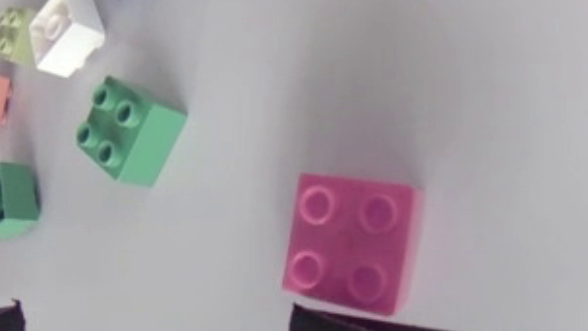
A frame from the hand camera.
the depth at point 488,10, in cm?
Around 11.8 centimeters.

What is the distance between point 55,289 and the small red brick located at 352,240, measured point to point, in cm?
Around 15.2 centimeters.

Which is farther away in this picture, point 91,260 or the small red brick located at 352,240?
Point 91,260.

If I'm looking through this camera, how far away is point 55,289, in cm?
Around 18.1 centimeters.

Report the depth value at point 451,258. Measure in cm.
Around 11.4 centimeters.

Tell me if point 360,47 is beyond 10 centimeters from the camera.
Yes.

